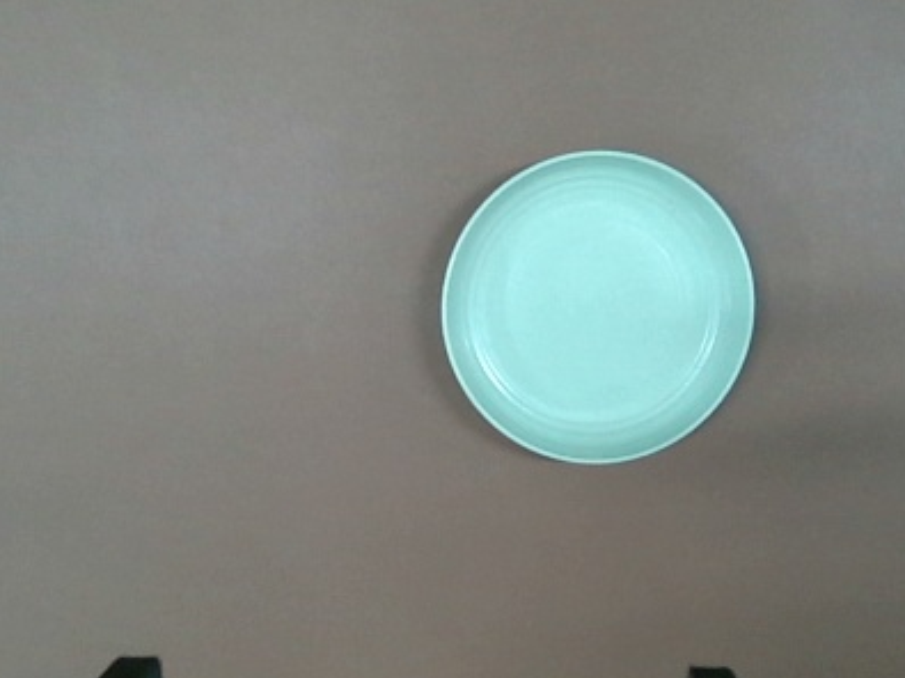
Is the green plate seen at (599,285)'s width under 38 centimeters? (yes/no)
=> yes
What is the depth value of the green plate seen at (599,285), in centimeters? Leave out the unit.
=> 58.4
